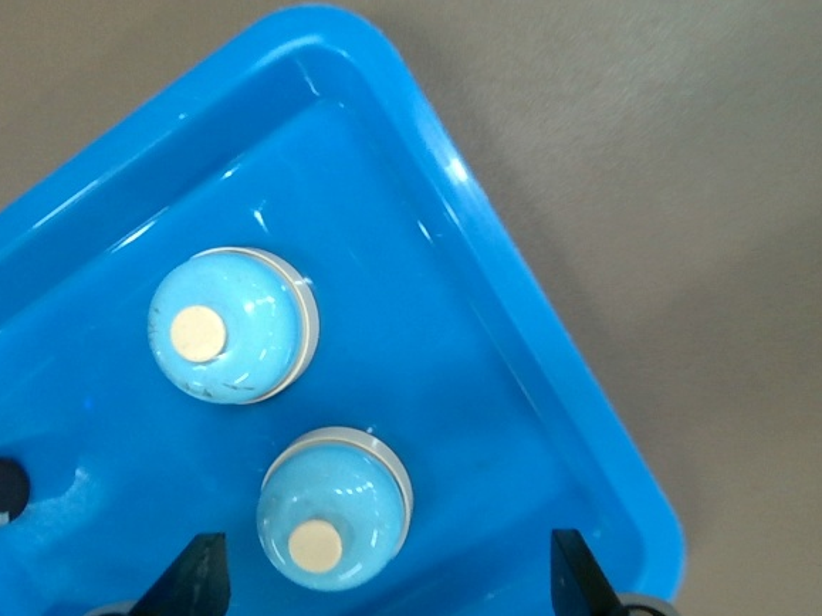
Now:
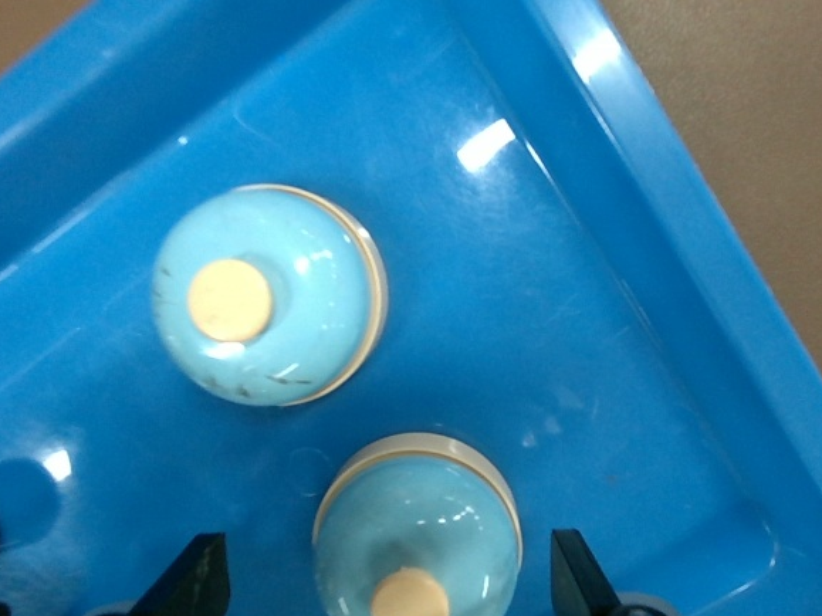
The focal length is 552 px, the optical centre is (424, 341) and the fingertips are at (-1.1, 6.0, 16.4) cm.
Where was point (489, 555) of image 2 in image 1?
[377, 513]
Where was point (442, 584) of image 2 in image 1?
[339, 531]
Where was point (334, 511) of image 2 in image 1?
[272, 481]
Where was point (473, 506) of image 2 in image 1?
[369, 478]
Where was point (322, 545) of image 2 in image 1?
[262, 504]
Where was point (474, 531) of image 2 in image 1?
[368, 496]
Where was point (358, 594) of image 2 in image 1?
[282, 536]
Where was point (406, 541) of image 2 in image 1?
[316, 501]
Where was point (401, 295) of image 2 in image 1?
[328, 325]
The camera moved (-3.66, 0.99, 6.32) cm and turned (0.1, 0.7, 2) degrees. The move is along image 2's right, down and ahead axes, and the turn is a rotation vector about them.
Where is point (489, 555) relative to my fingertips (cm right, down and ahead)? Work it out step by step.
Same point in image 1: (377, 513)
Lens distortion: small
Corrected for the turn = (377, 513) rotated by (-0.1, -0.7, -2) degrees = (376, 516)
Parallax in x = 376 − 489 = -113 px
Pixels from centre = 376 − 424 = -48 px
Depth = (focal length × move right − pixels from centre × move ahead) ÷ parallax = (552 × (-3.66) − (-48) × 6.32) ÷ (-113) = (-2020.32 − (-303.36)) ÷ (-113) = -1716.96 ÷ (-113) = 15.2 cm
Right of the camera = (x − centre x) × depth ÷ focal length = (489 − 424) × 15.2 ÷ 552 = 1.8 cm
Down from the camera = (y − centre y) × depth ÷ focal length = (555 − 341) × 15.2 ÷ 552 = 5.9 cm
From the fingertips = (right, down, depth) − fingertips = (1.8, 5.9, 15.2) − (-1.1, 6.0, 16.4) = (2.9, -0.1, -1.2) cm
Would the fingertips close on that exact spot? maybe
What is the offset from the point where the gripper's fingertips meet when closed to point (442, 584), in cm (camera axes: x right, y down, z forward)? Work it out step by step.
Same point in image 1: (339, 531)
Lens distortion: small
Corrected for the turn = (339, 531) rotated by (-0.1, -0.7, -2) degrees = (339, 535)
Parallax in x = 339 − 442 = -103 px
Pixels from centre = 339 − 424 = -85 px
Depth = (focal length × move right − pixels from centre × move ahead) ÷ parallax = (552 × (-3.66) − (-85) × 6.32) ÷ (-103) = (-2020.32 − (-537.2)) ÷ (-103) = -1483.12 ÷ (-103) = 14.4 cm
Right of the camera = (x − centre x) × depth ÷ focal length = (442 − 424) × 14.4 ÷ 552 = 0.5 cm
Down from the camera = (y − centre y) × depth ÷ focal length = (584 − 341) × 14.4 ÷ 552 = 6.3 cm
From the fingertips = (right, down, depth) − fingertips = (0.5, 6.3, 14.4) − (-1.1, 6.0, 16.4) = (1.6, 0.3, -2.0) cm
Would the fingertips close on that exact spot? yes
